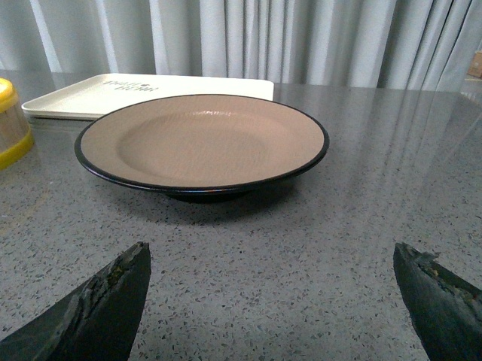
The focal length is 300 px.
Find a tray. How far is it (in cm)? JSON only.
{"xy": [144, 92], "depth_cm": 58.4}
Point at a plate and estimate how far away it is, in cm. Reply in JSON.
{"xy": [202, 144], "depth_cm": 32.0}
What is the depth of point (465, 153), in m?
0.361
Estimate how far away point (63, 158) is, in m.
0.334
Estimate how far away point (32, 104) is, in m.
0.466
